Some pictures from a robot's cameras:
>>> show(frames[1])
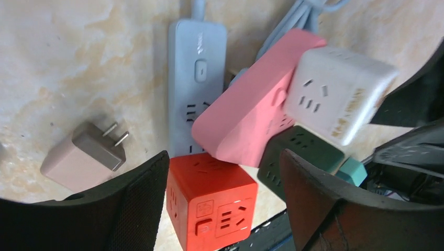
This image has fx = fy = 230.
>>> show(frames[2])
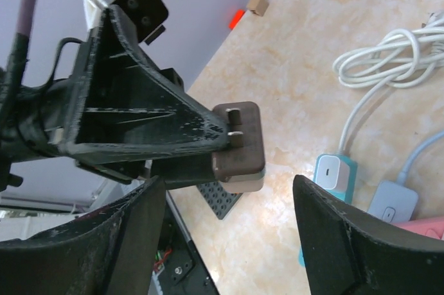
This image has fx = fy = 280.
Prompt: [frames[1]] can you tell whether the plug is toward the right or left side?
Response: Right.

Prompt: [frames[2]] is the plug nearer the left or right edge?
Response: Right.

